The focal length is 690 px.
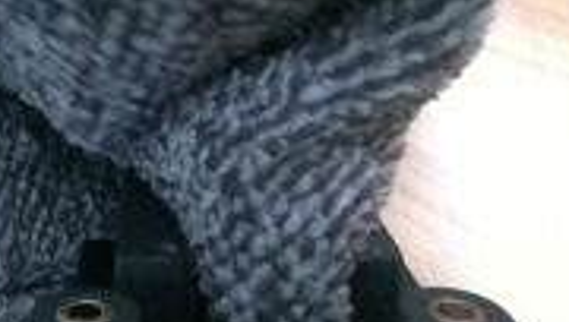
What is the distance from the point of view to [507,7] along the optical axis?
159 mm

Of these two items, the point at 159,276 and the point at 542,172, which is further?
the point at 542,172

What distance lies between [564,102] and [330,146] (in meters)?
0.090

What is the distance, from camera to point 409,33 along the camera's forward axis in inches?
2.87

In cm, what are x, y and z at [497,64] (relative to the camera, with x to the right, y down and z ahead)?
(4.4, -2.1, 15.5)

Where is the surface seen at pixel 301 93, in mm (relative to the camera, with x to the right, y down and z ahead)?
(2, -7, 73)

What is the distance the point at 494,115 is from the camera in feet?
0.499

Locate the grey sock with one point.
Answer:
(137, 36)

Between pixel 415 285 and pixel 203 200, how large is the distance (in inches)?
1.05

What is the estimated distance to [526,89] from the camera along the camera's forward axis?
0.152 m

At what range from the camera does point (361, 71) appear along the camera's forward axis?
73 mm

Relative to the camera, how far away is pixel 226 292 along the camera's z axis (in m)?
0.076

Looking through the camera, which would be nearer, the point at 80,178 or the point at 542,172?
the point at 80,178

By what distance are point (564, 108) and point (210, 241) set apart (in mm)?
99

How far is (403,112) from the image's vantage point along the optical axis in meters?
0.078

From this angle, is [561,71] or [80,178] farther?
[561,71]

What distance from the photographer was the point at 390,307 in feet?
0.259
